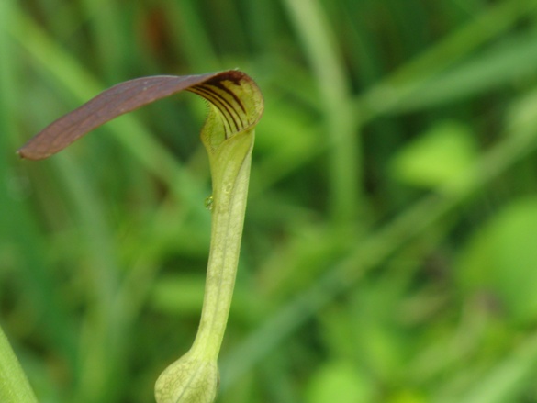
The camera's distance to the curved flower tube comes out to 14.9 cm.
The physical length of the brown flower lip comes to roughly 2.2 cm.
